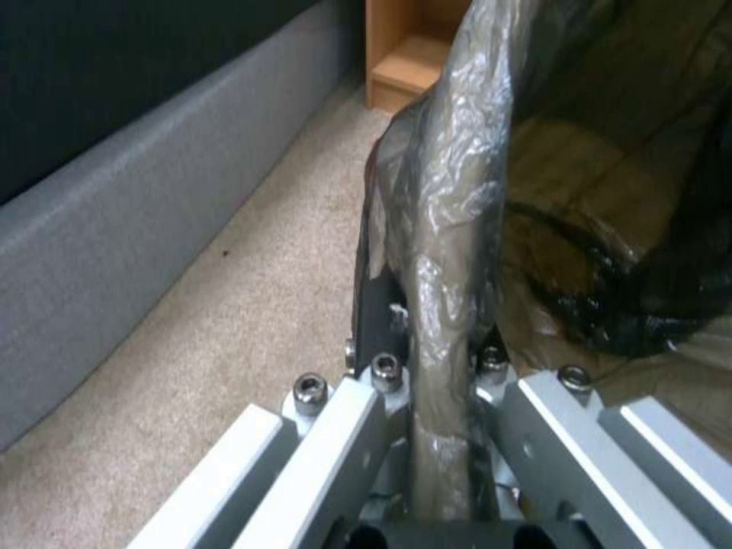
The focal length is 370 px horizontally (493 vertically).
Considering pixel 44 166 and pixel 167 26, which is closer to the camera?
pixel 44 166

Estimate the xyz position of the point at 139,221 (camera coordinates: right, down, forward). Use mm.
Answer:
(-292, -54, 477)

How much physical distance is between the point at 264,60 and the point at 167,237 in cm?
26.0

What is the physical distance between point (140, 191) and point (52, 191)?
0.091 meters

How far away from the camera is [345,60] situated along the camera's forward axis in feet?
2.918

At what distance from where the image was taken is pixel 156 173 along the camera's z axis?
476mm

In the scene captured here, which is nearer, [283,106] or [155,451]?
[155,451]

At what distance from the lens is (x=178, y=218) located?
0.534 metres

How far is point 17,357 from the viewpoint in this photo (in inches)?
15.68

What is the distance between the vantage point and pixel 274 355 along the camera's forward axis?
1.673ft

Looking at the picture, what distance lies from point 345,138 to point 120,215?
0.460 meters

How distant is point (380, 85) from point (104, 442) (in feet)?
2.284

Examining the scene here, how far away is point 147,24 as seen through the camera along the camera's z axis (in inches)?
16.53

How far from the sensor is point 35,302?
39.4 centimetres

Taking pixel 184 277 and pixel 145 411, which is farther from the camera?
pixel 184 277

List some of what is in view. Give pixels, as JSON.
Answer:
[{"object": "folded-over bag liner", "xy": [450, 252]}]

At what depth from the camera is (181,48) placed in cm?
46.8

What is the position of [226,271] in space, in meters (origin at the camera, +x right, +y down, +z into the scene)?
(-0.221, -0.008, 0.589)
